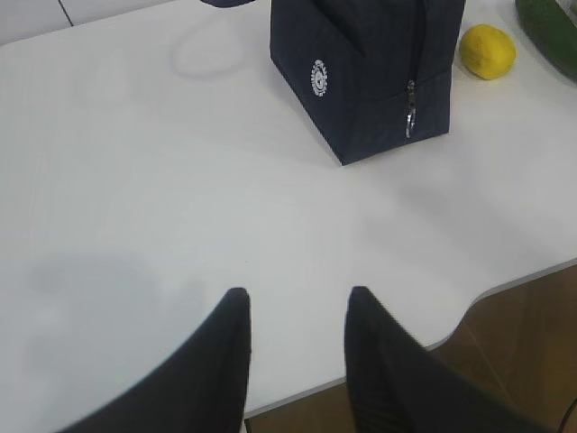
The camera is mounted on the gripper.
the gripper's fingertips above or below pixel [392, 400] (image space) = above
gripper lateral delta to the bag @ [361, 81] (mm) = 59 to the right
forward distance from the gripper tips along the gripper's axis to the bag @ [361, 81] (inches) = 12
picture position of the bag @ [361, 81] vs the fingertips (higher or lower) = higher
